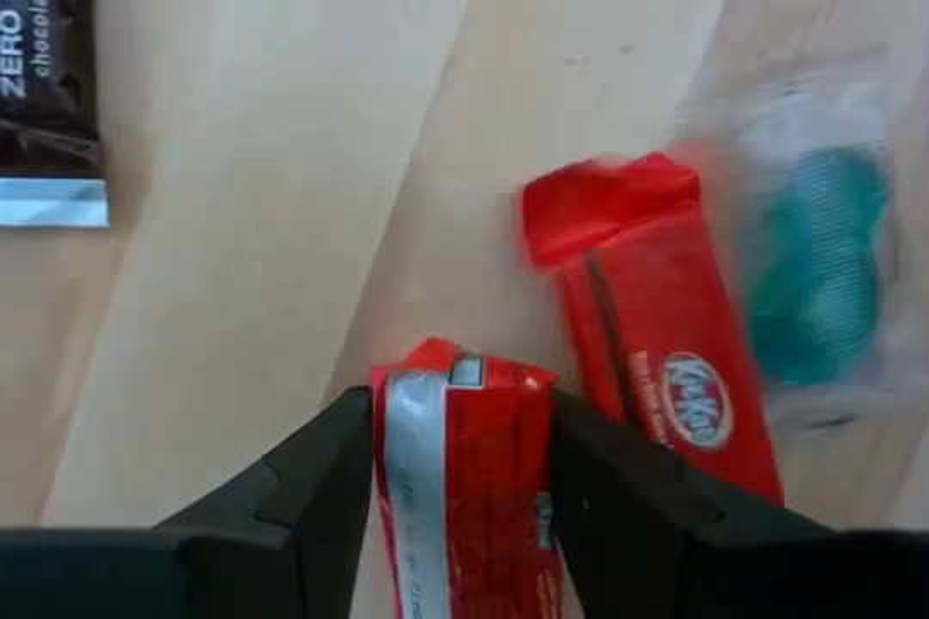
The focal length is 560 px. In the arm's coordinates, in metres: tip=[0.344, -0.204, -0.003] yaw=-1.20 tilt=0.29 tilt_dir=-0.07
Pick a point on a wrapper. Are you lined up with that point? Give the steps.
Wrapper: pixel (417, 429)
Spot straight below the gripper: (455, 411)
Error right in the picture ≈ -0.010 m
Error up in the picture ≈ 0.003 m
Picture right, in the arm's axes = (cos(yaw), sin(yaw)) = (cos(-1.20), sin(-1.20)) = (0.362, -0.932)
Picture up, in the arm's axes = (-sin(yaw), cos(yaw)) = (0.932, 0.362)
Move = error right × picture right + error up × picture up = -0.010 × (0.362, -0.932) + 0.003 × (0.932, 0.362) = (-0.001, 0.010) m
Target = tip + move = (0.344, -0.204) + (-0.001, 0.010) = (0.343, -0.194) m
Distance to move = √((-0.001)² + 0.010²) = 0.010 m
Lined up (within 0.02 m)? 0.010 < 0.02, so yes
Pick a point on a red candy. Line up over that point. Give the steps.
Red candy: pixel (461, 456)
Spot straight below the gripper: (455, 411)
Error right in the picture ≈ -0.003 m
Error up in the picture ≈ -0.002 m
Picture right, in the arm's axes = (cos(yaw), sin(yaw)) = (cos(-1.20), sin(-1.20)) = (0.362, -0.932)
Picture up, in the arm's axes = (-sin(yaw), cos(yaw)) = (0.932, 0.362)
Move = error right × picture right + error up × picture up = -0.003 × (0.362, -0.932) + (-0.002) × (0.932, 0.362) = (-0.003, 0.002) m
Target = tip + move = (0.344, -0.204) + (-0.003, 0.002) = (0.341, -0.202) m
Distance to move = √((-0.003)² + 0.002²) = 0.004 m
Lined up already (within 0.02 m)? 0.004 < 0.02, so yes
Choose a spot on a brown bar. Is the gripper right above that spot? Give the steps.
Brown bar: pixel (4, 104)
Spot straight below the gripper: (455, 411)
Error right in the picture ≈ -0.076 m
Error up in the picture ≈ 0.055 m
Picture right, in the arm's axes = (cos(yaw), sin(yaw)) = (cos(-1.20), sin(-1.20)) = (0.362, -0.932)
Picture up, in the arm's axes = (-sin(yaw), cos(yaw)) = (0.932, 0.362)
Move = error right × picture right + error up × picture up = -0.076 × (0.362, -0.932) + 0.055 × (0.932, 0.362) = (0.024, 0.091) m
Target = tip + move = (0.344, -0.204) + (0.024, 0.091) = (0.368, -0.113) m
Distance to move = √(0.024² + 0.091²) = 0.094 m
Lined up (within 0.02 m)? 0.094 ≥ 0.02, so no
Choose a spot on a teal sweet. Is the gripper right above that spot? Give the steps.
Teal sweet: pixel (821, 267)
Spot straight below the gripper: (455, 411)
Error right in the picture ≈ 0.067 m
Error up in the picture ≈ 0.028 m
Picture right, in the arm's axes = (cos(yaw), sin(yaw)) = (cos(-1.20), sin(-1.20)) = (0.362, -0.932)
Picture up, in the arm's axes = (-sin(yaw), cos(yaw)) = (0.932, 0.362)
Move = error right × picture right + error up × picture up = 0.067 × (0.362, -0.932) + 0.028 × (0.932, 0.362) = (0.050, -0.052) m
Target = tip + move = (0.344, -0.204) + (0.050, -0.052) = (0.394, -0.256) m
Distance to move = √(0.050² + (-0.052)²) = 0.072 m
Lined up (within 0.02 m)? 0.072 ≥ 0.02, so no
